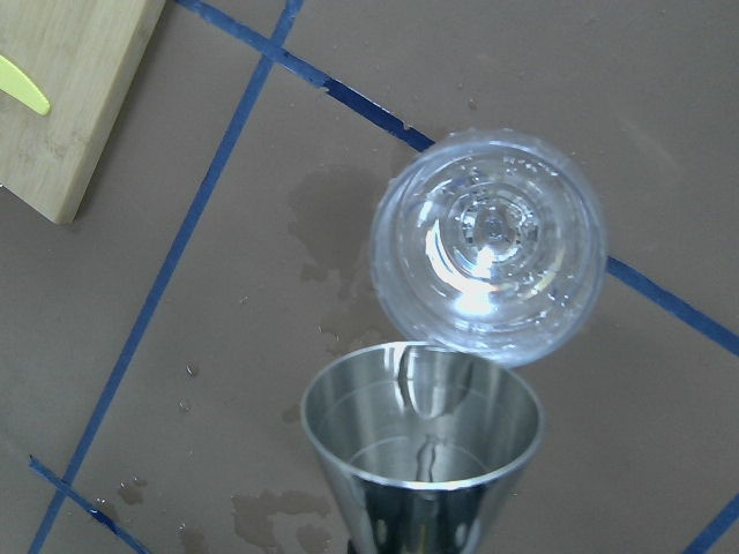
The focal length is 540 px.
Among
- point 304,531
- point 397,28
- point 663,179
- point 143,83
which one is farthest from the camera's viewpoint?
point 304,531

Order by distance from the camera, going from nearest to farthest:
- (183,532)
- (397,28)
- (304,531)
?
(397,28) < (304,531) < (183,532)

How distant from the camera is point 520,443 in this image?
0.210 m

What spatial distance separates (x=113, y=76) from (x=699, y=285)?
0.397 meters

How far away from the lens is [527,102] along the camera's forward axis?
0.318m

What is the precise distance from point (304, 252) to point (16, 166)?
0.230 m

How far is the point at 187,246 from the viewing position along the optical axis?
1.288 ft

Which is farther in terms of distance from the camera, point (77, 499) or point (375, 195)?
point (77, 499)

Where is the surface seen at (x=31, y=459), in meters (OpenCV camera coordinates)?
(-0.296, 0.157, 0.467)

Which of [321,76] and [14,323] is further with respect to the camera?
[14,323]

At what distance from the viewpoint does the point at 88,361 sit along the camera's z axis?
43.3 centimetres

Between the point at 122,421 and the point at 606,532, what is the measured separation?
367 mm

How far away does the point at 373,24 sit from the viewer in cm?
33.3

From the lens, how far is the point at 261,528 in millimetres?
417

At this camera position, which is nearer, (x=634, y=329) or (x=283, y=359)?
(x=634, y=329)

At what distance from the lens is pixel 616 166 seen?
0.311 m

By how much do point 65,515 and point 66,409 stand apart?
0.101 m

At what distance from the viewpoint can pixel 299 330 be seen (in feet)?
1.251

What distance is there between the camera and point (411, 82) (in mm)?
333

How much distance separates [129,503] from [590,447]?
0.365 meters

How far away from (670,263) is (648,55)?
118 millimetres

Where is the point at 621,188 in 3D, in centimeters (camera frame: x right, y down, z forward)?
(14.6, -5.3, 31.2)

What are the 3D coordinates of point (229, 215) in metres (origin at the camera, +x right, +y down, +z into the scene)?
(-0.100, -0.046, 0.380)
